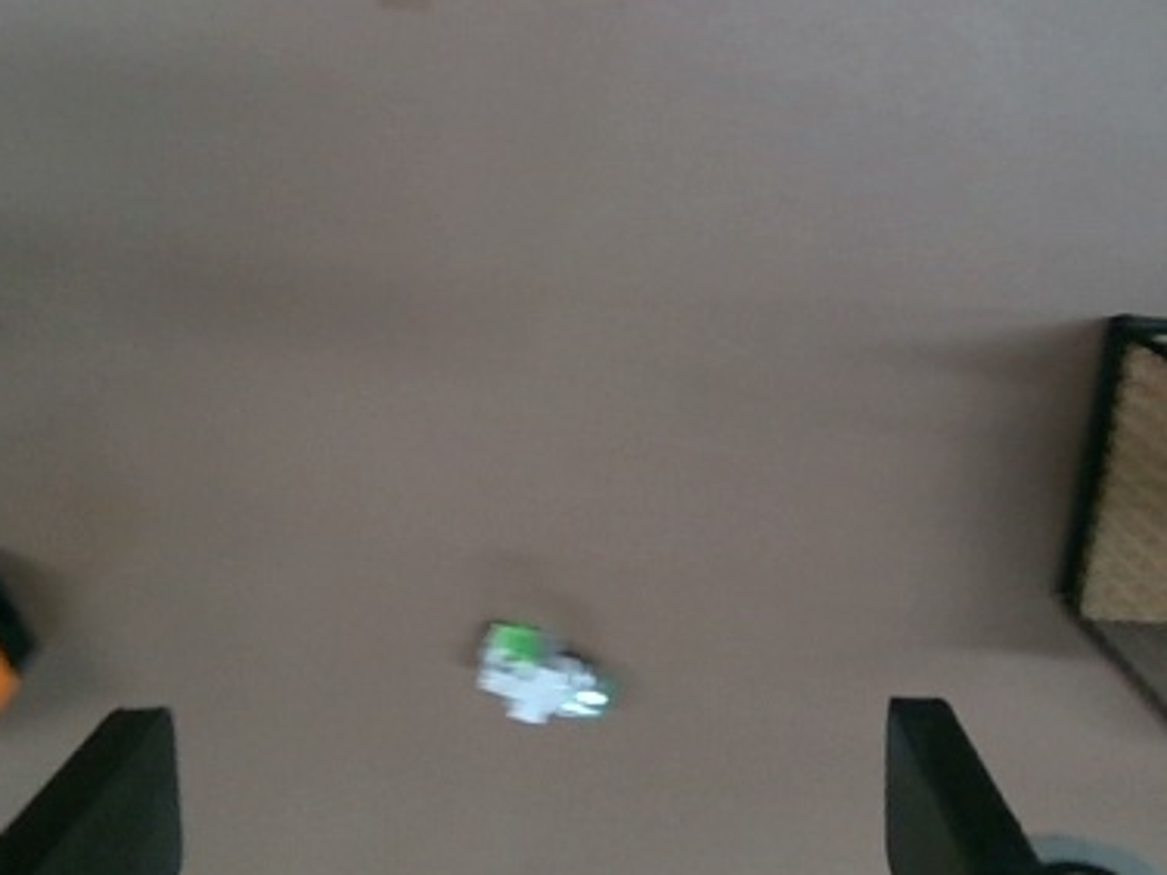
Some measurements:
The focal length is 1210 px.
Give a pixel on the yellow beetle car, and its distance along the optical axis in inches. Yellow beetle car not visible
depth from camera for the white-green module
In inches, please. 23
